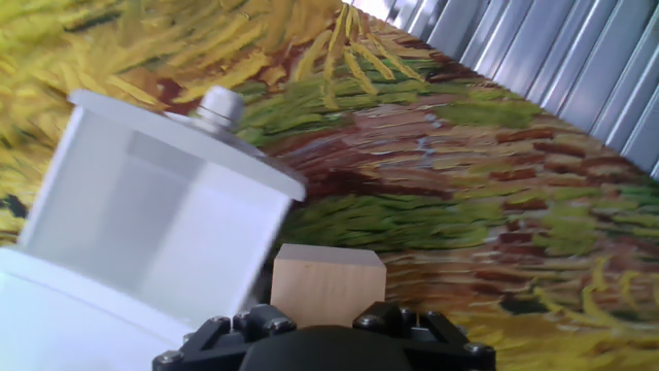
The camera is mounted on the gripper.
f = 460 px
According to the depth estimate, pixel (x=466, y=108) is 19 inches from the camera.
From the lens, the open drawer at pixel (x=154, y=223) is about 16 inches away.
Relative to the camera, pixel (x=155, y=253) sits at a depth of 16 inches.
